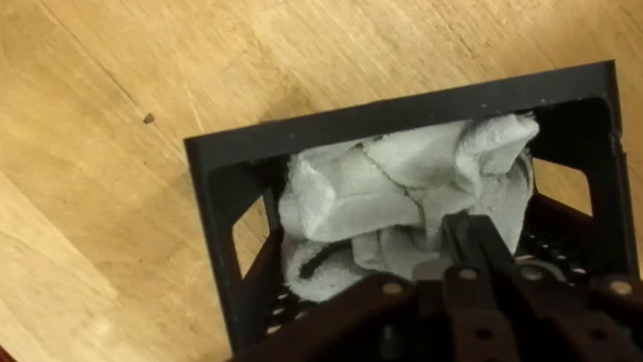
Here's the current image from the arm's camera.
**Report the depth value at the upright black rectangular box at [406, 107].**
roughly 0.162 meters

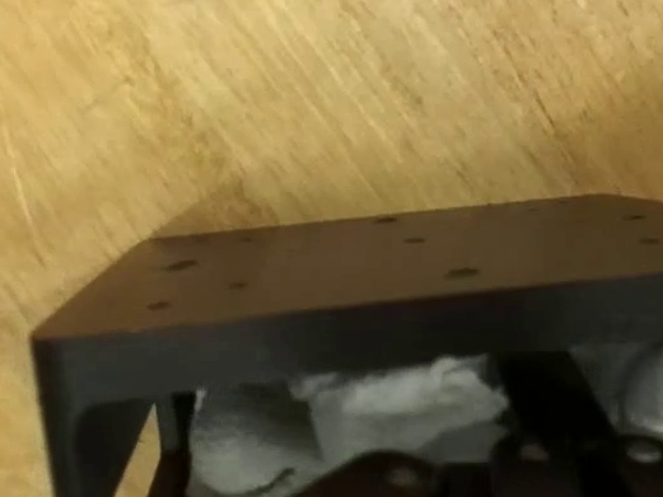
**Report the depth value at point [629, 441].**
roughly 0.129 meters

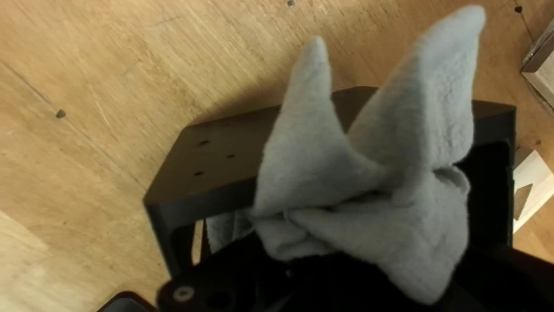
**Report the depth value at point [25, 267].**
roughly 0.231 meters

